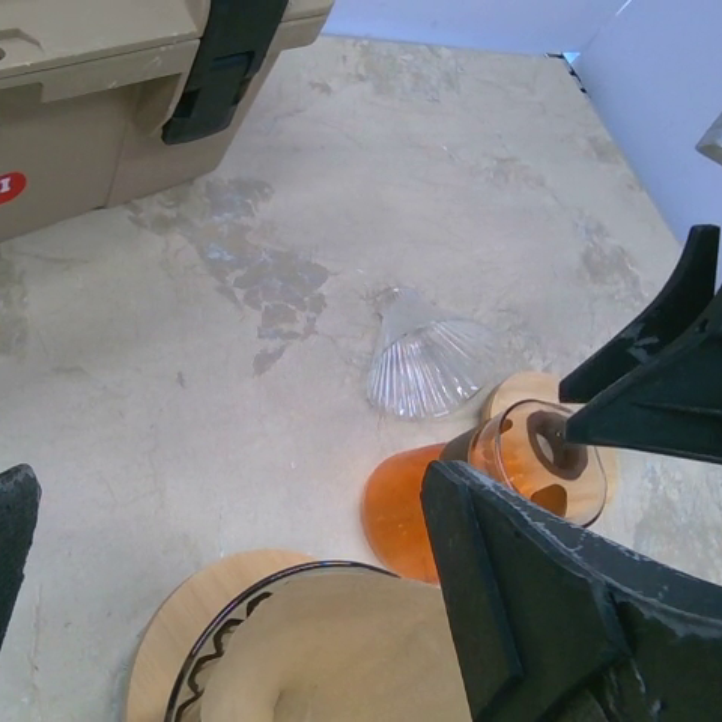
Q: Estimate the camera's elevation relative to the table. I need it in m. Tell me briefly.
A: The camera is 0.369 m above the table.
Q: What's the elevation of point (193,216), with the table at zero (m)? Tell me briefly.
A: Relative to the table, the height of point (193,216) is 0.000 m.
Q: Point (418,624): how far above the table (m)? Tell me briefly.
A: Measured up from the table, point (418,624) is at 0.181 m.
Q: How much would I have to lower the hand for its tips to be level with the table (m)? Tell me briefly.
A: The tool tip's height over the table is 0.234 m.
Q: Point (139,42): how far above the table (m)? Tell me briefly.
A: Point (139,42) is 0.176 m above the table.
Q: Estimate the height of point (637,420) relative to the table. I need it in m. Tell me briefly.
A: Measured up from the table, point (637,420) is at 0.173 m.
